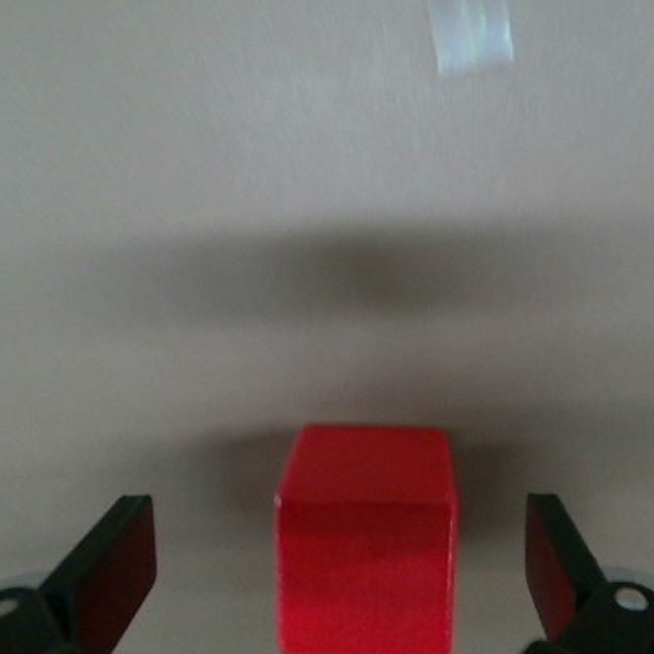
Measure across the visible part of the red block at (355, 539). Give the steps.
True size ≈ 4.6 cm
Endpoints: (275, 539), (454, 539)
Size in the image = 454 - 275 = 179 px
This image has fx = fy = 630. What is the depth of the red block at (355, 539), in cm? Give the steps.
Depth = focal length · true size / size in the image = 630 · 4.6 / 179 = 16.2 cm
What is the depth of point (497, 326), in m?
0.204
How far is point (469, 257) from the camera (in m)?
0.201
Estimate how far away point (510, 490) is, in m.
0.212
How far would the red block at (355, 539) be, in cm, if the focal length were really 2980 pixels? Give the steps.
Depth = focal length · true size / size in the image = 2980 · 4.6 / 179 = 76.6 cm
